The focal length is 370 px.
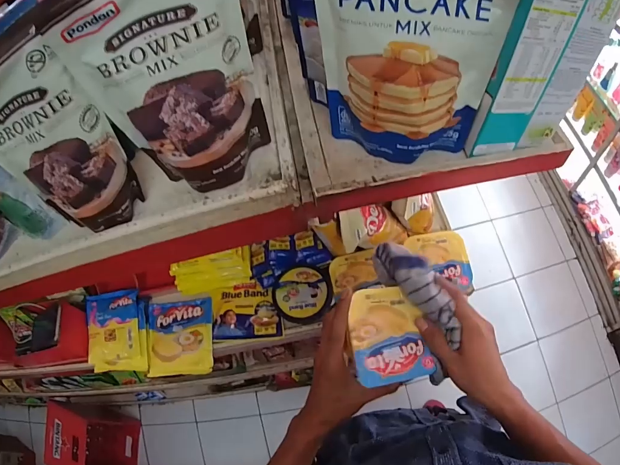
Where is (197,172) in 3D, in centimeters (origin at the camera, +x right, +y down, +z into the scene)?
(-8.4, -4.3, 26.6)

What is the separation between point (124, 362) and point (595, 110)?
175.5 centimetres

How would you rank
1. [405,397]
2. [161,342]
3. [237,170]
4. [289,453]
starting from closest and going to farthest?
[237,170] < [289,453] < [161,342] < [405,397]

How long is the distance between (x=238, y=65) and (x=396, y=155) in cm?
13.2

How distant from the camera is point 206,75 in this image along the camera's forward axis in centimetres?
20.9

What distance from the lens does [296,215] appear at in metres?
0.294

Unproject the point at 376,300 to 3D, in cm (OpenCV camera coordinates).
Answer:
(7.4, 7.8, 41.5)

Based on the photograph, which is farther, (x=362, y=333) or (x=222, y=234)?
(x=362, y=333)

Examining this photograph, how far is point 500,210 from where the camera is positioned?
1580 millimetres

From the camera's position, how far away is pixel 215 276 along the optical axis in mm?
641

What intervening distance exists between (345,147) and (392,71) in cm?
8.9

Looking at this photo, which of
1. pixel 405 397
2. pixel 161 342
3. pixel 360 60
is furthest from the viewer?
pixel 405 397

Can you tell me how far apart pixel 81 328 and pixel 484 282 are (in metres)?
1.489

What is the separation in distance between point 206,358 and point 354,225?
1.147 ft

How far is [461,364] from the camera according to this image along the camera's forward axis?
37.5cm

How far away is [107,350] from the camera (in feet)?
2.029

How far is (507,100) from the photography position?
21.1 cm

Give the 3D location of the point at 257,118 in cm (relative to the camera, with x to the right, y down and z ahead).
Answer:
(-4.1, -8.5, 27.2)

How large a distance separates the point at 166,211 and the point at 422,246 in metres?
0.451

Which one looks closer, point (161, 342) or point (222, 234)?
point (222, 234)

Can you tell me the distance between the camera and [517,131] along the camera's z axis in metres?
0.242

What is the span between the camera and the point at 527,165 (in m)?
0.261

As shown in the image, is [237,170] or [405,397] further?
[405,397]
